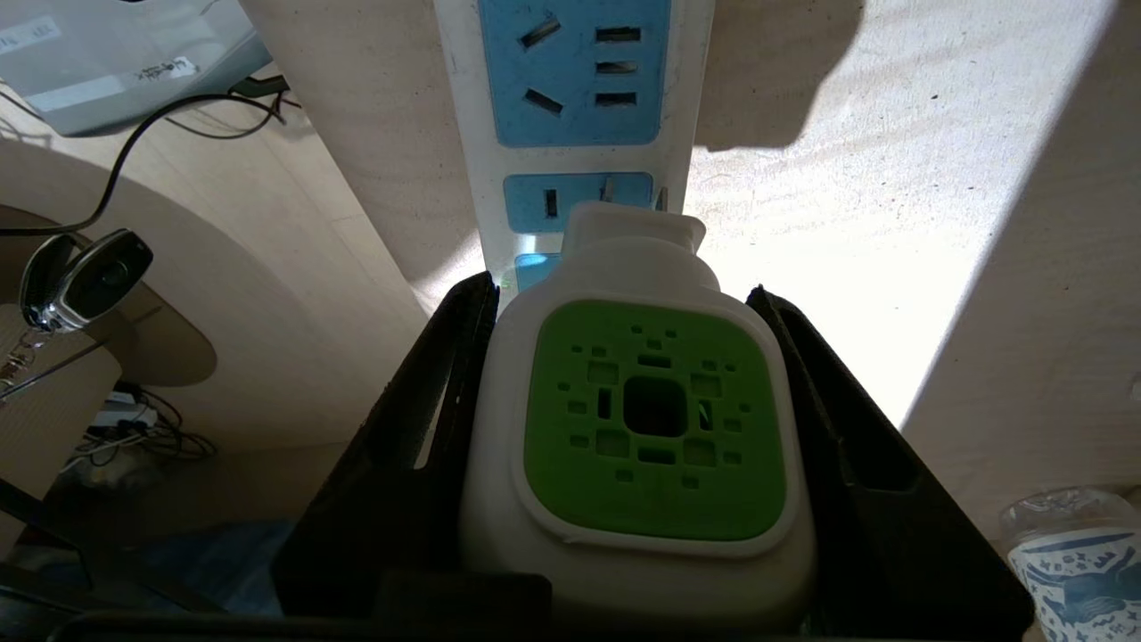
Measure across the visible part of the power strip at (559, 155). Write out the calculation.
True span ~ 5.4 cm
Opposite edges: (464, 155), (690, 155)
Span in the image = 690 - 464 = 226 px
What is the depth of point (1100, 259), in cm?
20.3
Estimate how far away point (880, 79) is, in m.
0.152
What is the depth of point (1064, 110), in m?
0.159
